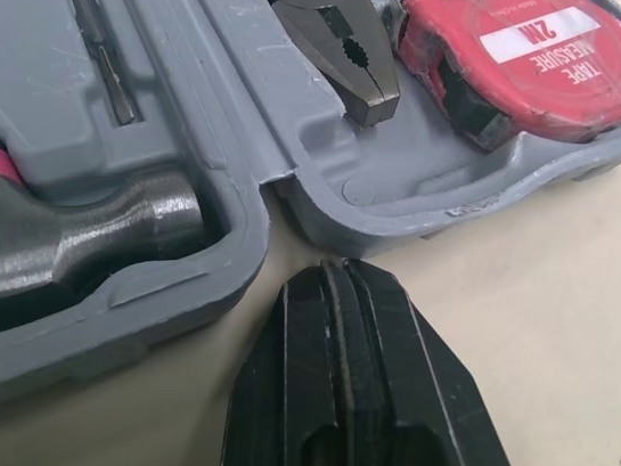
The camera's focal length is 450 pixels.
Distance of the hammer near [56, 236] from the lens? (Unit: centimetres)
7.2 centimetres

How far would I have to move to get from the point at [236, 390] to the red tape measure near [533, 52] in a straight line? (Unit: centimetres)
11.2 centimetres

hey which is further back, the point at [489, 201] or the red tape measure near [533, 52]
the red tape measure near [533, 52]

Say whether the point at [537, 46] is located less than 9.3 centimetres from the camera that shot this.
no

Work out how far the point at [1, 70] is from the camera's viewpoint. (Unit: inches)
3.4 inches

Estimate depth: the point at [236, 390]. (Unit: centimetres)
6.1 centimetres

